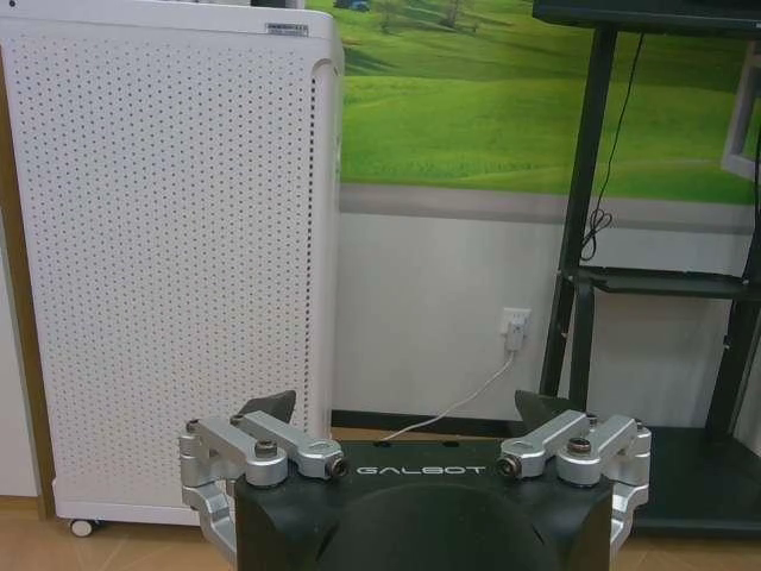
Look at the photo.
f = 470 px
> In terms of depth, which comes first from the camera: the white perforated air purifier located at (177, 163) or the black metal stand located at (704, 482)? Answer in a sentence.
It looks like the white perforated air purifier is nearer.
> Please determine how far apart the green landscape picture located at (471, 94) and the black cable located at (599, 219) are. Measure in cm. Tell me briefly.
Looks like 50.5cm.
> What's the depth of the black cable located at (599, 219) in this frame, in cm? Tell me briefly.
Looks like 132.4cm.
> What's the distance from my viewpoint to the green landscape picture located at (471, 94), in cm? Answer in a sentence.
The camera is 126.6cm from the green landscape picture located at (471, 94).
